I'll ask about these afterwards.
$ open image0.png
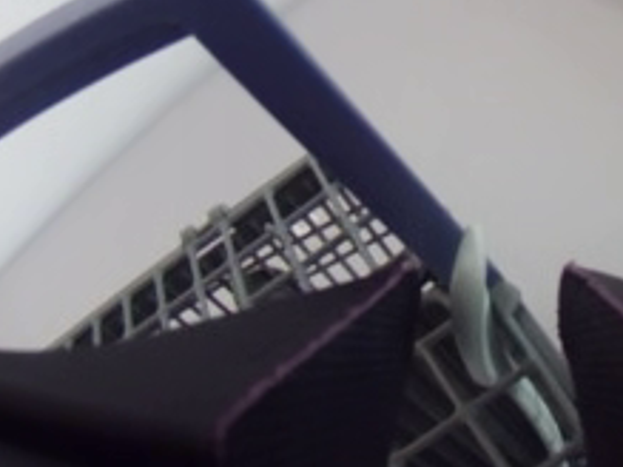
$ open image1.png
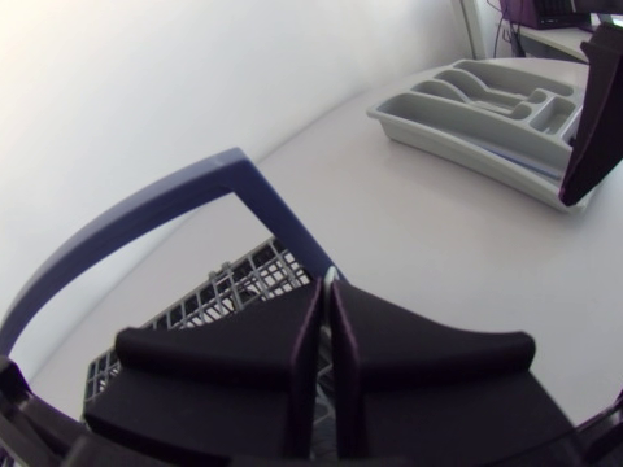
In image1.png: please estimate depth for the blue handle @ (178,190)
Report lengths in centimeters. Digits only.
8.3
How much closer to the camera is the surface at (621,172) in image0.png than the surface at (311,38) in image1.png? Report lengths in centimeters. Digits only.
30.1
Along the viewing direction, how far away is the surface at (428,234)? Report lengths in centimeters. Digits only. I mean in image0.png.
11.9
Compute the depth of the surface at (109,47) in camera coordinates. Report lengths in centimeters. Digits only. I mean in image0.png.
8.6
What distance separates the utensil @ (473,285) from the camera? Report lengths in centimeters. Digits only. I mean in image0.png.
11.4
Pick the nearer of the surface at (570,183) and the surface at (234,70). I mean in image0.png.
surface at (234,70)
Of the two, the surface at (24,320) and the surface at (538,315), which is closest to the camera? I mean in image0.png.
surface at (538,315)
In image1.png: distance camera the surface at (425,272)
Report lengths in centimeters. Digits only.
26.7
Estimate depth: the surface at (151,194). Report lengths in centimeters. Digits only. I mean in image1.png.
8.3
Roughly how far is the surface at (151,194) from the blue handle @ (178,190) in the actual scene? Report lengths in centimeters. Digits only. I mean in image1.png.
1.0
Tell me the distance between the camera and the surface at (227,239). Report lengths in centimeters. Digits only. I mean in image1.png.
44.6
